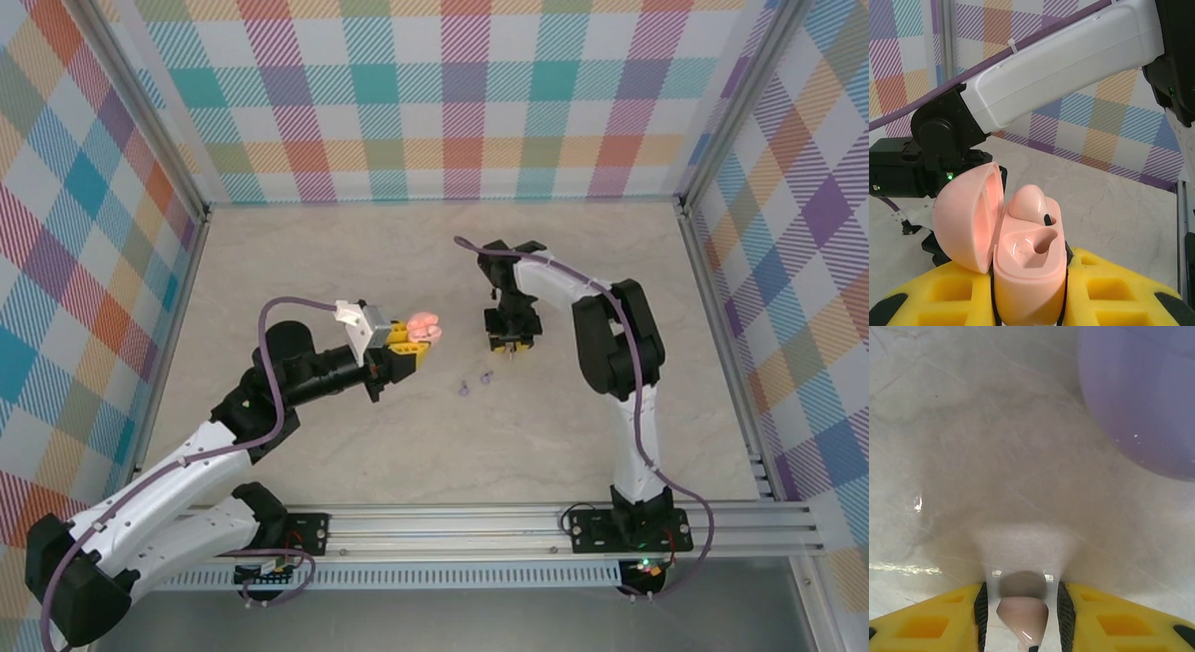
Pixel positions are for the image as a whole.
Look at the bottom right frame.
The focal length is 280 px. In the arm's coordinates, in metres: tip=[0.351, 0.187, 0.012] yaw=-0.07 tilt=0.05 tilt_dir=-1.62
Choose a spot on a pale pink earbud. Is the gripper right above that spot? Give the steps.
Pale pink earbud: pixel (1022, 615)
Going straight down, the gripper lands at: (1022, 597)
Offset right in the image ~ 0.000 m
Offset up in the image ~ 0.001 m
Image right, in the arm's axes = (cos(yaw), sin(yaw)) = (cos(-0.07), sin(-0.07)) = (0.998, -0.070)
Image up, in the arm's axes = (-sin(yaw), cos(yaw)) = (0.070, 0.998)
Move = offset right * image right + offset up * image up = 0.000 * (0.998, -0.070) + 0.001 * (0.070, 0.998) = (0.000, 0.001) m
Target = tip + move = (0.351, 0.187) + (0.000, 0.001) = (0.351, 0.188) m
Distance to move = sqrt(0.000**2 + 0.001**2) = 0.001 m
Lined up (within 0.02 m)? 0.001 < 0.02, so yes
